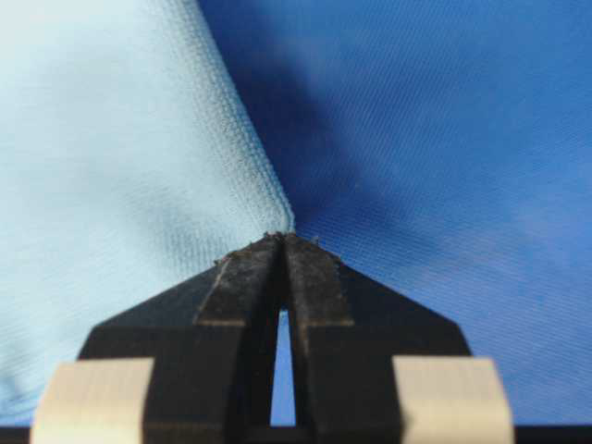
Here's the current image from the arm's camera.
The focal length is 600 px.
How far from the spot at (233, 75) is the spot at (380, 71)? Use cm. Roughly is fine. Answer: 5
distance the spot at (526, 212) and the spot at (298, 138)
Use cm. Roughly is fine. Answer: 8
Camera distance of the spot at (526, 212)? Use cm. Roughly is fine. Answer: 20
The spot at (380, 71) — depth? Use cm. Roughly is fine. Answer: 20
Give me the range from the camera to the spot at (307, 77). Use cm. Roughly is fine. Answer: 20
